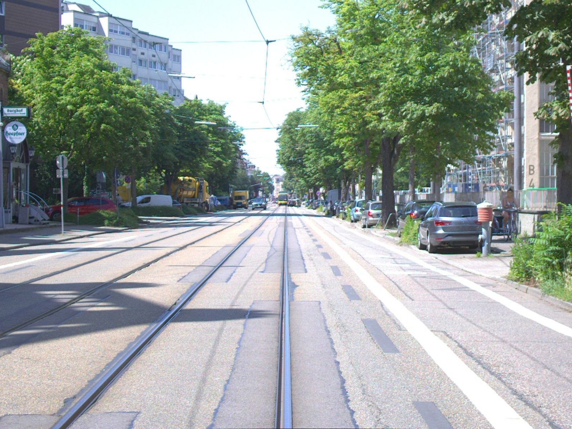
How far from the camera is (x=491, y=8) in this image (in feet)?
66.7

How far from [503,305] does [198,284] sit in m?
5.38

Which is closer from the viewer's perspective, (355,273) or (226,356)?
(226,356)

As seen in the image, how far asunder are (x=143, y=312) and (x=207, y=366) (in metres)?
4.75

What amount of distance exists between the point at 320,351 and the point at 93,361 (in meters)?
2.29

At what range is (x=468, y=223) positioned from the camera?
33.7 meters

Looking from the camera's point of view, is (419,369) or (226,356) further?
(226,356)

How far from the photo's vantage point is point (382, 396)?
9322 millimetres

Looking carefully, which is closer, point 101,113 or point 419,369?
point 419,369

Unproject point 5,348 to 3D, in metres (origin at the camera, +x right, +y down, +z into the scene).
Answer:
(-2.77, 1.31, 12.14)

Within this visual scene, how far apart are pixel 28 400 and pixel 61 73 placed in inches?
2381

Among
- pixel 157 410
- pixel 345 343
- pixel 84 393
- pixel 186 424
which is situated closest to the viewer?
pixel 186 424

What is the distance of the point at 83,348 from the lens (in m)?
12.0

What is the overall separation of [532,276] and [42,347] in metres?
11.1

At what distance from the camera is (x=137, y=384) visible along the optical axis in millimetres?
9841

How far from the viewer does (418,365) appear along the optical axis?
11.2 metres

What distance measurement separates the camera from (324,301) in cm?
1743

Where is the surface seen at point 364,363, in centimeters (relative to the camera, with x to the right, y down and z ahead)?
(71, 134, 1107)

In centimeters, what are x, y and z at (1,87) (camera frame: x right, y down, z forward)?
(-1452, -644, 6278)

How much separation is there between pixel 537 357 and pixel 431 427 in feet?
12.6

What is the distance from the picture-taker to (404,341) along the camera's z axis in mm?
12869

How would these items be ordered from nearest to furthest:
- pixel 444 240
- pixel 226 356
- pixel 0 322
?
pixel 226 356 → pixel 0 322 → pixel 444 240

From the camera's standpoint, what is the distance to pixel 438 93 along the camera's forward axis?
39275 millimetres
